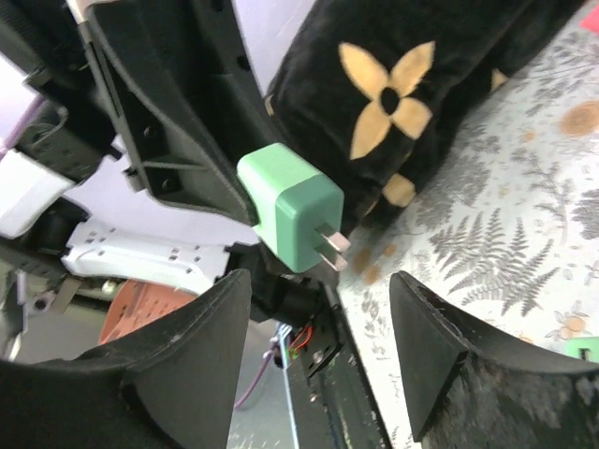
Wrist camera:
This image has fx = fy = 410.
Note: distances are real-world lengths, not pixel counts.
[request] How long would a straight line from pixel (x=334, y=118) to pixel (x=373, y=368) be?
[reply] 28.4 cm
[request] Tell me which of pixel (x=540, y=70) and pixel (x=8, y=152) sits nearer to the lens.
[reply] pixel (x=8, y=152)
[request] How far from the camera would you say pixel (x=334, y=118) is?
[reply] 46.2 cm
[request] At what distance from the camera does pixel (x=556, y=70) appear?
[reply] 41.7 cm
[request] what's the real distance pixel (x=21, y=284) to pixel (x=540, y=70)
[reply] 85.0 cm
